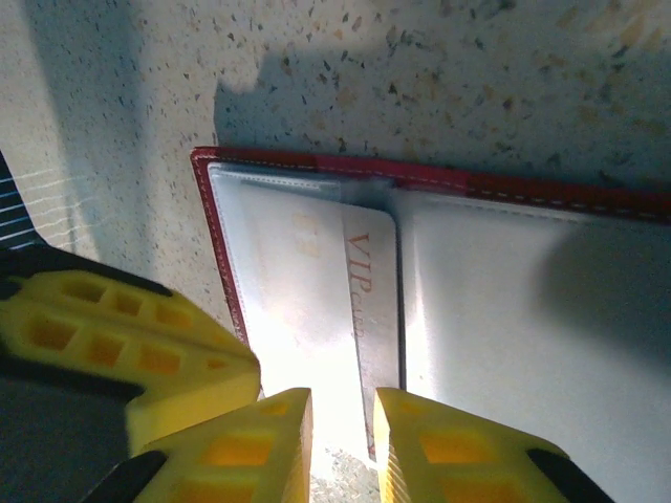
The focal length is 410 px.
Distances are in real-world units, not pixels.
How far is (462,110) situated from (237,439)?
0.235ft

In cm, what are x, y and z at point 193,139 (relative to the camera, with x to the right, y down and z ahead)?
(-5.2, -4.2, 14.9)

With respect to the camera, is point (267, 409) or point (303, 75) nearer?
point (267, 409)

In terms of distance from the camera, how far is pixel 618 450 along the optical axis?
0.259 feet

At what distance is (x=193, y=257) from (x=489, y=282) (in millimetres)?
148

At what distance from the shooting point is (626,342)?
0.07m

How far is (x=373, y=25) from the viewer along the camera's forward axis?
0.268ft

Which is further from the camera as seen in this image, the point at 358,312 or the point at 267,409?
the point at 358,312

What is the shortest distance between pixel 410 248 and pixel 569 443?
2.10 inches

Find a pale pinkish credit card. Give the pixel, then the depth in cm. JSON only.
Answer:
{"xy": [316, 284], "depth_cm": 11.3}

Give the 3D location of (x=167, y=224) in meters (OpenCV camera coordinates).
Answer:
(-0.082, -0.015, 0.199)

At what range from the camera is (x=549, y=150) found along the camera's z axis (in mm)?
68

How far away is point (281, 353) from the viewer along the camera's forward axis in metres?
0.14

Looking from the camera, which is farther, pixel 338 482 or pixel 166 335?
pixel 338 482

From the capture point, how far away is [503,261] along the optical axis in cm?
7.8

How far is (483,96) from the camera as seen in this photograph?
0.238 feet

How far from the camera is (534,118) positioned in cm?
6.8

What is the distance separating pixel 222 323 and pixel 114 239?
0.13 metres
